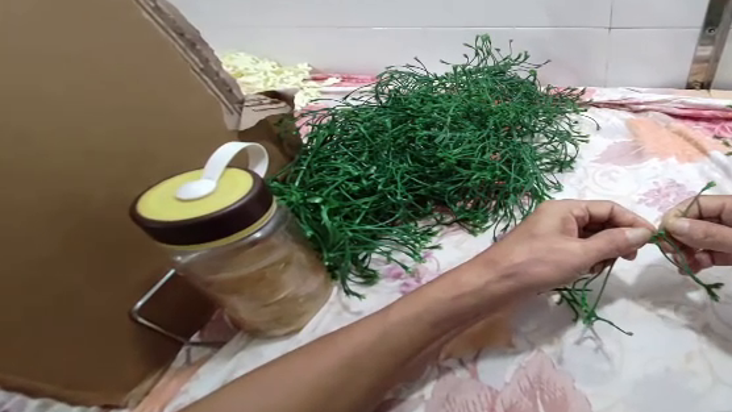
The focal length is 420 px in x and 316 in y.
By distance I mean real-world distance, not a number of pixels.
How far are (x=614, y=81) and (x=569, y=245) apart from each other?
498 millimetres

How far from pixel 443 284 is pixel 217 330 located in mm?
234

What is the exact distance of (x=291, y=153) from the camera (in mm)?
521

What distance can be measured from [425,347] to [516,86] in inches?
16.39

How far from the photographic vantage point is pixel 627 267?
34.7 cm

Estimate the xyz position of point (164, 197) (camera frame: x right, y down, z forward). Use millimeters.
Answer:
(-107, -11, 315)

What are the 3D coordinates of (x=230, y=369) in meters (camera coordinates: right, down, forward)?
(-0.085, 0.153, 0.418)

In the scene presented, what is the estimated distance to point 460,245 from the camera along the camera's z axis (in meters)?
0.430

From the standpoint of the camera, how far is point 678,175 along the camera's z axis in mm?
398

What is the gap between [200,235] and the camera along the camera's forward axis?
0.317 meters

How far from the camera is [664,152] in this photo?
427 millimetres

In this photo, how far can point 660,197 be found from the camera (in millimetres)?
386

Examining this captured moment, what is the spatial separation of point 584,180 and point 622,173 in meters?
0.048

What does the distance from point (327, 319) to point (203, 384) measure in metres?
0.089

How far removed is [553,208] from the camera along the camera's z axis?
28.6 centimetres

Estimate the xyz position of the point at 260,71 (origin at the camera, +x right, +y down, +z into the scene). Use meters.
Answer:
(-0.171, -0.296, 0.792)

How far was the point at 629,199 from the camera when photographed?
15.62 inches

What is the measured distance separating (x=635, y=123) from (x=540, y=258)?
368 mm
